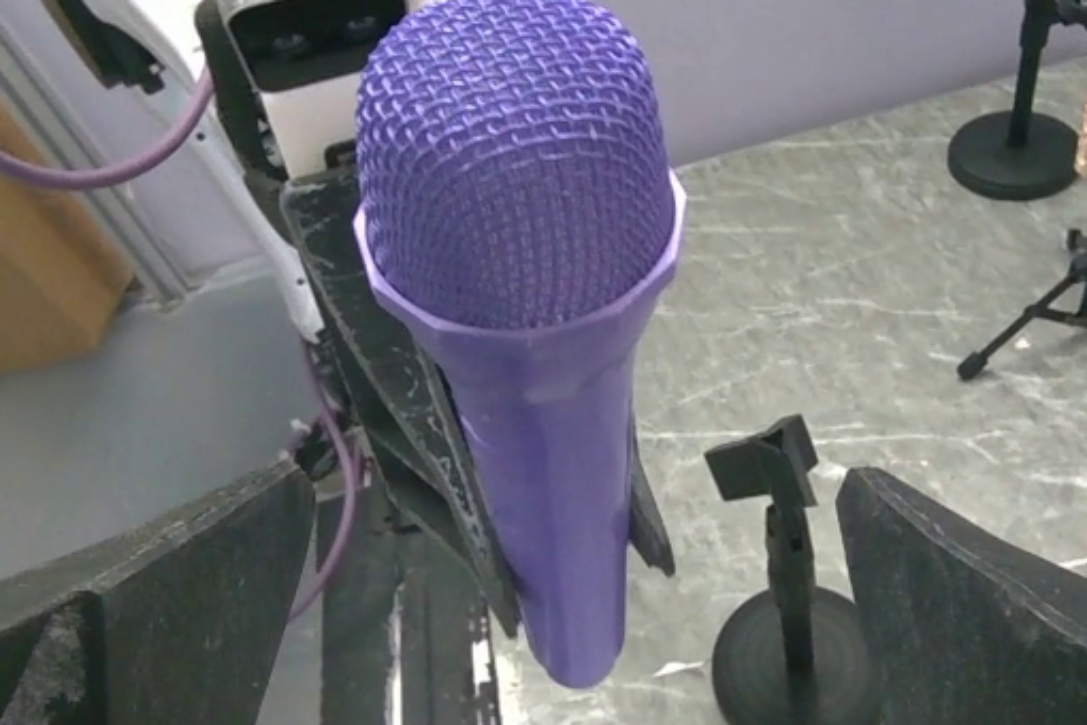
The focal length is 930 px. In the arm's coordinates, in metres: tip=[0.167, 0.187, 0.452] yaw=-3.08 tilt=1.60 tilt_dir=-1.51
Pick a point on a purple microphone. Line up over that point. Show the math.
Purple microphone: pixel (518, 224)
Where the gripper would land: (571, 480)
Error right in the image ≈ 0.003 m
Error up in the image ≈ 0.007 m
Image right, in the arm's axes = (cos(yaw), sin(yaw)) = (cos(-3.08), sin(-3.08)) = (-0.998, -0.062)
Image up, in the arm's axes = (-sin(yaw), cos(yaw)) = (0.062, -0.998)
Move = error right × image right + error up × image up = 0.003 × (-0.998, -0.062) + 0.007 × (0.062, -0.998) = (-0.003, -0.007) m
Target = tip + move = (0.167, 0.187) + (-0.003, -0.007) = (0.164, 0.180) m
Length of the move = √((-0.003)² + (-0.007)²) = 0.008 m
Lined up before moving (within 0.02 m)? 0.008 < 0.02, so yes
